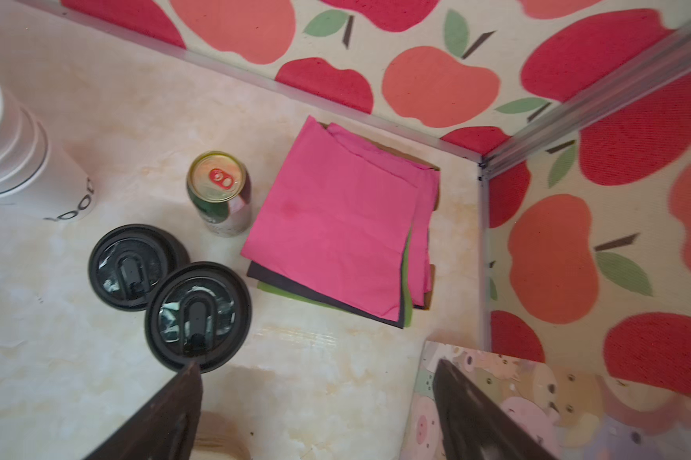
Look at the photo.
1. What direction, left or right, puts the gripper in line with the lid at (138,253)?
left
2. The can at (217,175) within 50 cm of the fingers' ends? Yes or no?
yes
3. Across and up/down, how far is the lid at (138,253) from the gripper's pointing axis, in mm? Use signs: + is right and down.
(-187, 64)
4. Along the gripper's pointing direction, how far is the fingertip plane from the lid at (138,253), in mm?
179
